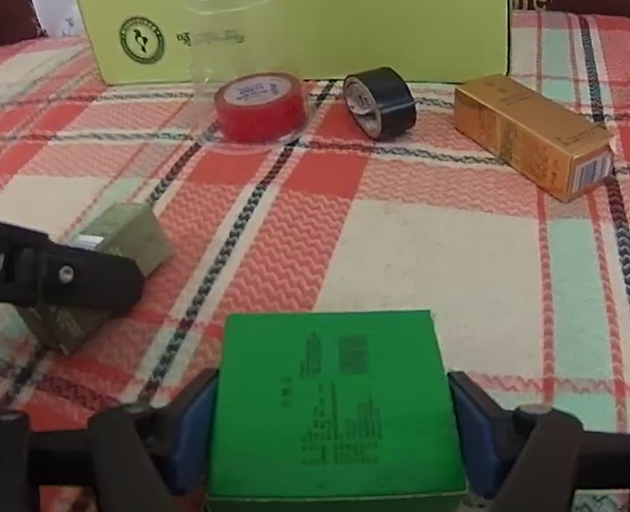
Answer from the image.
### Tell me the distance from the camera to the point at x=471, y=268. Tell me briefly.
It's 205 millimetres away.

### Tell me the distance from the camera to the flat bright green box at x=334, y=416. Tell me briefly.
It's 123 millimetres away.

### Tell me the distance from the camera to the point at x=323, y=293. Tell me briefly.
It's 203 millimetres away.

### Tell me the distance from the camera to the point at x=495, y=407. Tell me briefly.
It's 108 millimetres away.

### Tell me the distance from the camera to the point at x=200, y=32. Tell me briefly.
It's 261 millimetres away.

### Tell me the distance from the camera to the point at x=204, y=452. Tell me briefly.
It's 115 millimetres away.

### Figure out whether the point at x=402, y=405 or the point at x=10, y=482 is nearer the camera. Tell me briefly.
The point at x=10, y=482, I think.

